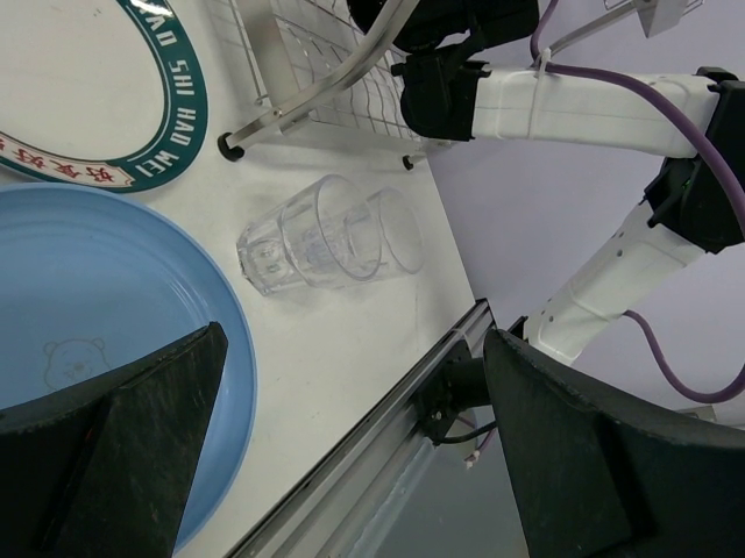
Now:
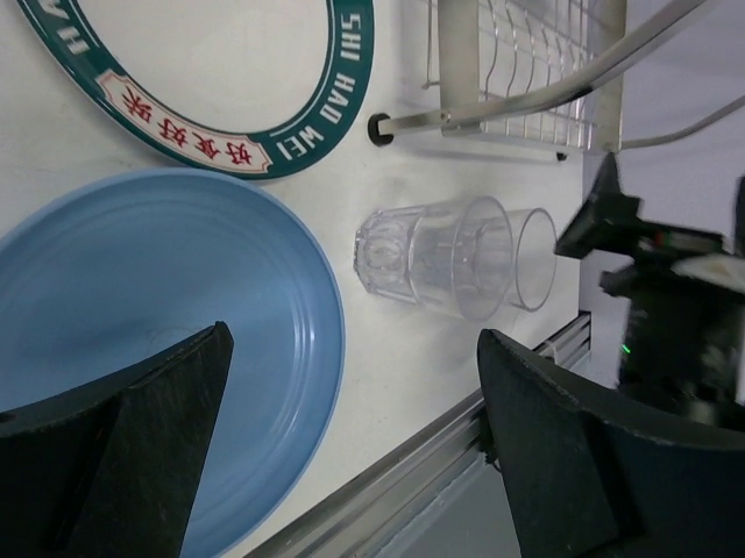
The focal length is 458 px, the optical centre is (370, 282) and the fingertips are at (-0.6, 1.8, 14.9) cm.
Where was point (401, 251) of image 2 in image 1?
[278, 240]
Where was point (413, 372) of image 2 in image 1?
[334, 366]
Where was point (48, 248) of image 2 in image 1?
out of view
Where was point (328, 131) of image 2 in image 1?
[182, 152]
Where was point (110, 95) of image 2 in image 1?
out of view
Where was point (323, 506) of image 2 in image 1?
[278, 511]
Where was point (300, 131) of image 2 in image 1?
[156, 155]
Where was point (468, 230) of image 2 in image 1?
[338, 221]
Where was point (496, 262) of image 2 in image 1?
[371, 242]
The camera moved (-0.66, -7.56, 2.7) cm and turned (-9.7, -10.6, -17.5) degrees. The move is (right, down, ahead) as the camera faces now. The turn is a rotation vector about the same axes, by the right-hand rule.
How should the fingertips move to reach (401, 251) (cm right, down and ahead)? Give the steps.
Same point in image 1: (278, 240)
Lens distortion: small
Corrected for the turn = (278, 240) rotated by (9.7, 10.6, 17.5) degrees = (390, 149)
Parallax in y = 149 - 251 = -102 px
Pixels from centre = 149 - 282 = -133 px
Depth = (focal length · move down - pixels from centre · move ahead) / parallax = (458 · (-7.56) - (-133) · 2.7) / (-102) = (-3462.48 - (-359.1)) / (-102) = -3103.38 / (-102) = 30.4 cm
Right of the camera = (x - centre x) · depth / focal length = (401 - 370) · 30.4 / 458 = 2.1 cm
Down from the camera = (y - centre y) · depth / focal length = (251 - 282) · 30.4 / 458 = -2.1 cm
Offset = (right, down, depth) - fingertips = (2.1, -2.1, 30.4) - (-0.6, 1.8, 14.9) = (2.7, -3.9, 15.5) cm
Would the fingertips close on that exact spot? no
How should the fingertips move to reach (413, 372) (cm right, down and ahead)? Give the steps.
Same point in image 1: (334, 366)
Lens distortion: small
Corrected for the turn = (334, 366) rotated by (9.7, 10.6, 17.5) degrees = (406, 287)
Parallax in y = 287 - 372 = -85 px
Pixels from centre = 287 - 282 = 5 px
Depth = (focal length · move down - pixels from centre · move ahead) / parallax = (458 · (-7.56) - 5 · 2.7) / (-85) = (-3462.48 - 13.5) / (-85) = -3475.98 / (-85) = 40.9 cm
Right of the camera = (x - centre x) · depth / focal length = (413 - 370) · 40.9 / 458 = 3.8 cm
Down from the camera = (y - centre y) · depth / focal length = (372 - 282) · 40.9 / 458 = 8.0 cm
Offset = (right, down, depth) - fingertips = (3.8, 8.0, 40.9) - (-0.6, 1.8, 14.9) = (4.4, 6.2, 26.0) cm
Would the fingertips close on that exact spot? no
